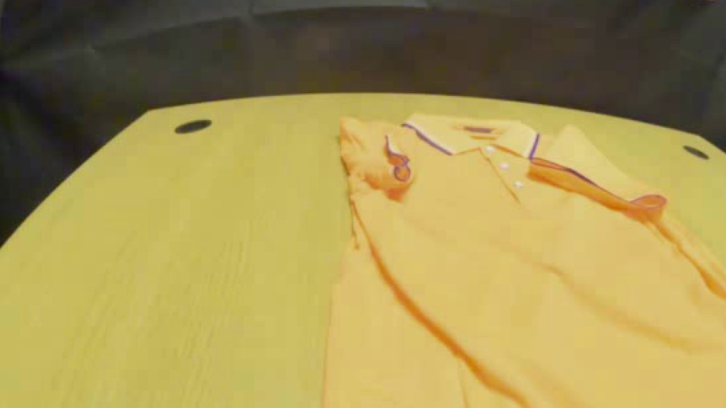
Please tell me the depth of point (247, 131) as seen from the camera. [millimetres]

591 millimeters

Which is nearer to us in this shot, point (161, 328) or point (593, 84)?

point (161, 328)

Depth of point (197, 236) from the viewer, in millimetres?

342 millimeters

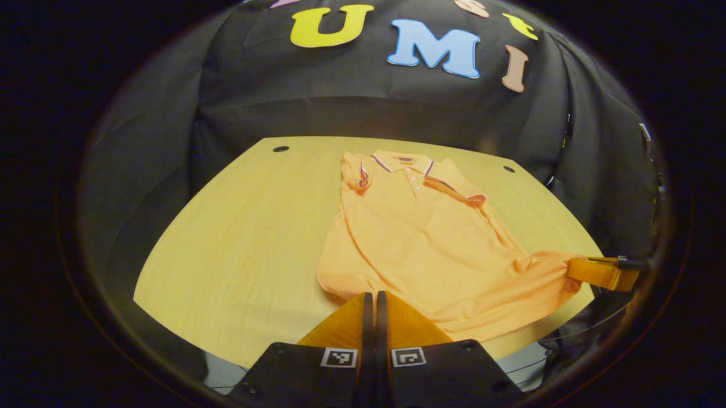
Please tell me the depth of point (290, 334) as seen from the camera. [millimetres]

168 millimeters

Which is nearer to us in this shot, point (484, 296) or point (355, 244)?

point (484, 296)

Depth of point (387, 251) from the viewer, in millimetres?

286 millimeters

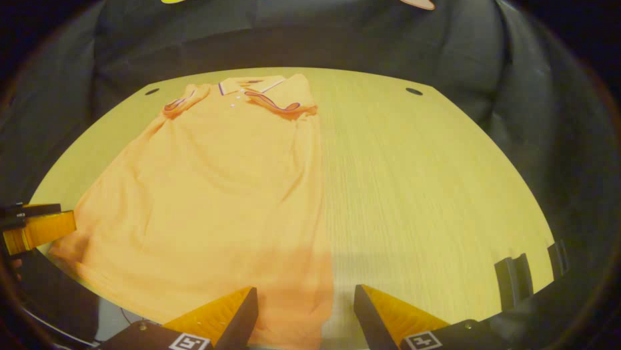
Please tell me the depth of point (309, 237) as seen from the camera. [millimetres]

187 millimeters

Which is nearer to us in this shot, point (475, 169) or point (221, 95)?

point (475, 169)

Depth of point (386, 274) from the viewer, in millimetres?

164 millimeters

